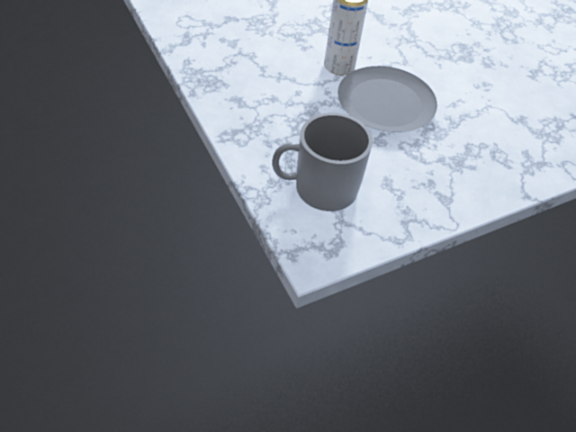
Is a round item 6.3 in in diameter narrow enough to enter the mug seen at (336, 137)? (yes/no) No.
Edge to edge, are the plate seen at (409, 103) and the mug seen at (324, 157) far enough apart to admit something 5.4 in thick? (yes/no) No.
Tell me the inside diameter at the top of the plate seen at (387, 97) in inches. About 6.1 in.
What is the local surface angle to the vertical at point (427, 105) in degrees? About 69 deg.
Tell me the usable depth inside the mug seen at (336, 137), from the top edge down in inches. About 3.6 in.
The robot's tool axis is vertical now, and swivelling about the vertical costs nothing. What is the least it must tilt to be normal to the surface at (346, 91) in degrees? About 20 deg.
